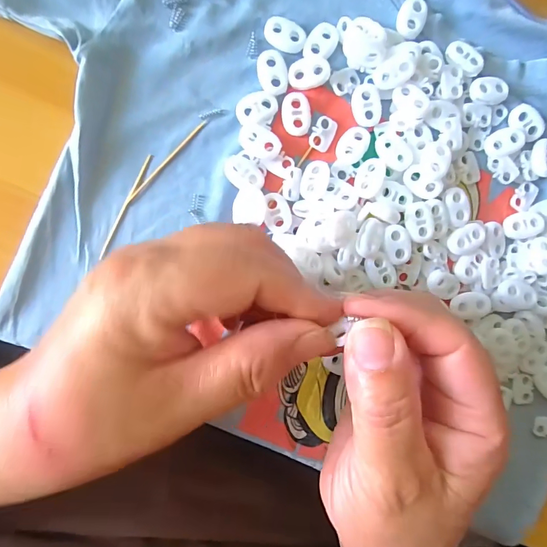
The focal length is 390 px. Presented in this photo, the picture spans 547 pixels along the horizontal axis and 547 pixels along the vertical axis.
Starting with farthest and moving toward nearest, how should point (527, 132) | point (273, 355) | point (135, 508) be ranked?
point (527, 132), point (135, 508), point (273, 355)

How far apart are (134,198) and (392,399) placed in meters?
0.16

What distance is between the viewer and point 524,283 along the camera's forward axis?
0.725ft

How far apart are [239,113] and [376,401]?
15.8cm

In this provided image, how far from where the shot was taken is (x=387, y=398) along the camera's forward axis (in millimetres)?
125

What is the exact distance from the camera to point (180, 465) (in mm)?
211

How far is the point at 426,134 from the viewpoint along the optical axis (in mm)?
216

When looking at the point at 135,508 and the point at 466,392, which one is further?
the point at 135,508

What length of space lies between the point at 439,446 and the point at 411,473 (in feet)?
0.06

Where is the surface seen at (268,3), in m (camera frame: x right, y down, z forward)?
(-0.003, -0.145, 0.206)

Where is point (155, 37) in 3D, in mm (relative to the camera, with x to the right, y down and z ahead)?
(-61, -123, 202)

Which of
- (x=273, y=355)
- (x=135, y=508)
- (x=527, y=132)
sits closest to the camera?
(x=273, y=355)

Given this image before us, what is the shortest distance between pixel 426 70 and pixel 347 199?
83 mm

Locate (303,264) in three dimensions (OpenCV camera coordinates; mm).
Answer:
(15, -5, 199)

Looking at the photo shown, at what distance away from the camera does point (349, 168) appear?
0.710 feet

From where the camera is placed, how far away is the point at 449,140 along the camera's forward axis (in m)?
0.21

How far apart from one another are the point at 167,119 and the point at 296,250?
97mm

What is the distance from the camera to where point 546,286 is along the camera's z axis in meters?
0.22

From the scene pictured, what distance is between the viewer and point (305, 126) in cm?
20.9

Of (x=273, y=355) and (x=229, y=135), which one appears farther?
(x=229, y=135)

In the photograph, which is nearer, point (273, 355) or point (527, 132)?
point (273, 355)

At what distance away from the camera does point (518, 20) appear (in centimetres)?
20.9

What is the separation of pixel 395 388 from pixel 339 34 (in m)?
0.18
